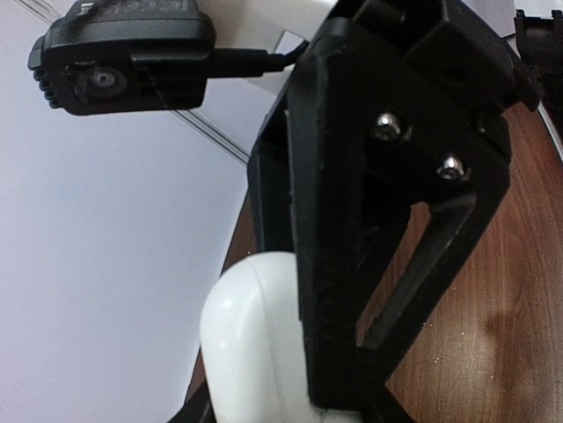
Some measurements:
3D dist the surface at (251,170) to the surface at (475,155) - 3 inches
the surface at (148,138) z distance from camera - 26 inches
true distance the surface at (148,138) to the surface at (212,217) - 10 inches
